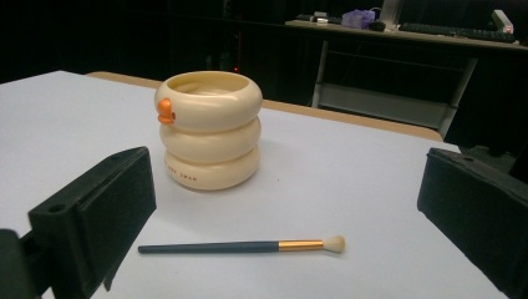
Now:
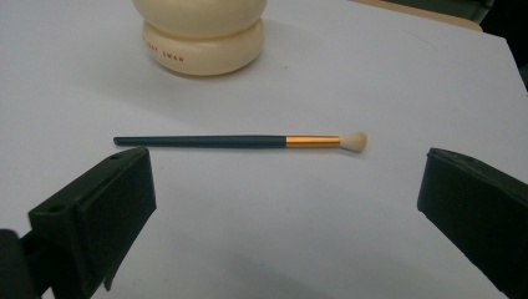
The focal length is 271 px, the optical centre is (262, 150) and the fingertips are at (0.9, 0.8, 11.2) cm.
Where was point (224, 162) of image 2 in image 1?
[228, 266]
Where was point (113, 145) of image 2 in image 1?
[137, 253]
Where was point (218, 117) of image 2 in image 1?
[223, 226]
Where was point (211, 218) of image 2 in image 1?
out of view
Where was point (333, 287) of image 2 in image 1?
out of view
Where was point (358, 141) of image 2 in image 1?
[337, 243]
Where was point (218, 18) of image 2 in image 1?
[224, 149]
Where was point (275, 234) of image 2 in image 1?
out of view
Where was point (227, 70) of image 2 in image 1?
[230, 185]
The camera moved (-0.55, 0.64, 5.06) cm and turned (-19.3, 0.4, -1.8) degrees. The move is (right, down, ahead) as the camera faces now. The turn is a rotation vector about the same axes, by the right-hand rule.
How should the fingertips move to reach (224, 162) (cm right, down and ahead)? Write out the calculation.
Match in image 1: (228, 266)
Lens distortion: small
With the camera's turn undone = (228, 266) rotated by (19.3, -0.4, 1.8) degrees = (227, 167)
Disparity in y = 167 − 162 = 5 px, too small to triangulate
Depth ≈ 16.7 cm
Right of the camera = (x − centre x) × depth ÷ focal length = (224 − 262) × 16.7 ÷ 271 = -2.3 cm
Down from the camera = (y − centre y) × depth ÷ focal length = (162 − 150) × 16.7 ÷ 271 = 0.7 cm
Offset = (right, down, depth) − fingertips = (-2.3, 0.7, 16.7) − (0.9, 0.8, 11.2) = (-3.2, -0.1, 5.5) cm
If I closed now, would that point be between the fingertips? no
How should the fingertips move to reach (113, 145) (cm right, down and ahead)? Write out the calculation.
Match in image 1: (137, 253)
Lens distortion: small
With the camera's turn undone = (137, 253) rotated by (19.3, -0.4, 1.8) degrees = (141, 154)
Disparity in x = 141 − 113 = 28 px
Pixels from centre = 141 − 262 = -121 px
Depth = (focal length × move right − pixels from centre × move ahead) ÷ disparity = (271 × (-0.55) − (-121) × 5.06) ÷ 28 = (-149.05 − (-612.26)) ÷ 28 = 463.21 ÷ 28 = 16.5 cm
Right of the camera = (x − centre x) × depth ÷ focal length = (113 − 262) × 16.5 ÷ 271 = -9.1 cm
Down from the camera = (y − centre y) × depth ÷ focal length = (145 − 150) × 16.5 ÷ 271 = -0.3 cm
Offset = (right, down, depth) − fingertips = (-9.1, -0.3, 16.5) − (0.9, 0.8, 11.2) = (-10.0, -1.1, 5.3) cm
If I closed now, would that point be between the fingertips? no
